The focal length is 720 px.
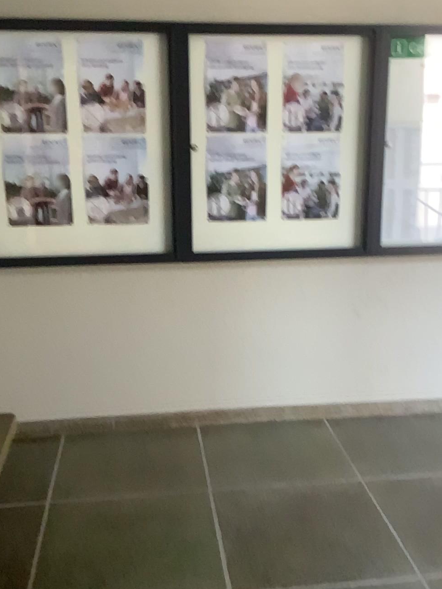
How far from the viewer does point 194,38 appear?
3332 mm

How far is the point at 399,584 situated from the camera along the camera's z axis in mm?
2513

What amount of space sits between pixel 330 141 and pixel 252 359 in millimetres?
1182

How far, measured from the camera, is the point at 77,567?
2634 millimetres

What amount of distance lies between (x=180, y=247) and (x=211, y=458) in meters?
1.02

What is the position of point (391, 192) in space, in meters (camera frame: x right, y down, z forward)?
(0.87, -0.52, 3.63)

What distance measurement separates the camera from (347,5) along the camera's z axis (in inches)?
133

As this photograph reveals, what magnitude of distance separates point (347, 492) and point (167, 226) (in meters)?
1.49

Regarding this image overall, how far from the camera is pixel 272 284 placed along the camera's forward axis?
12.1 feet

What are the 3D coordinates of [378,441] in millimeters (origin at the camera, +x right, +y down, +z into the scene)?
(776, 723, 3576)

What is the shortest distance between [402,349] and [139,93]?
74.5 inches

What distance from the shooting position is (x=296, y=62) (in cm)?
341

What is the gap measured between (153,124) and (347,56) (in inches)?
39.0

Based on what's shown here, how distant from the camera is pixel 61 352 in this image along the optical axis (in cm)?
364

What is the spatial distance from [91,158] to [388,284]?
5.36ft

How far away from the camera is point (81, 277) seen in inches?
140

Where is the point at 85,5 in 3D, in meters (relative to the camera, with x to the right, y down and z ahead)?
(-0.62, -1.31, 3.25)

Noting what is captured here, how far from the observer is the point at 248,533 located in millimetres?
2834
